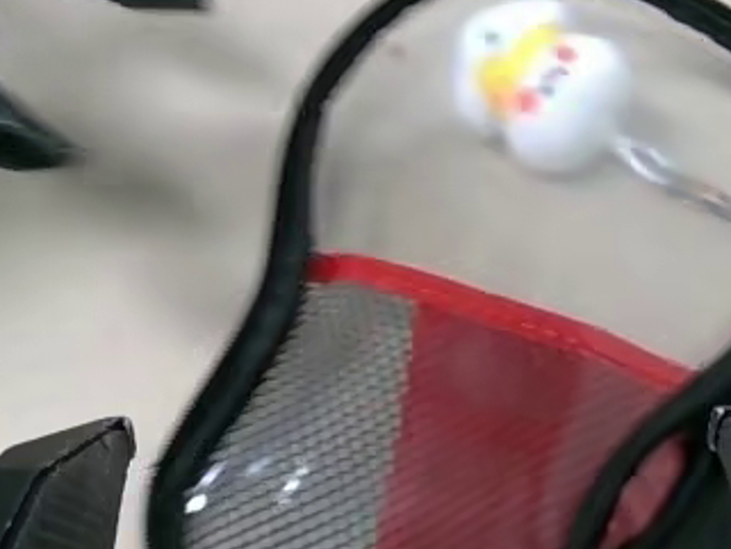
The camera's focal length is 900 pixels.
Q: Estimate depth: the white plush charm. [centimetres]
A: 30.9 cm
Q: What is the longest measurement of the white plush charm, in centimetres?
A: 6.9 cm
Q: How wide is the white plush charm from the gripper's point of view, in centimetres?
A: 4.5 cm
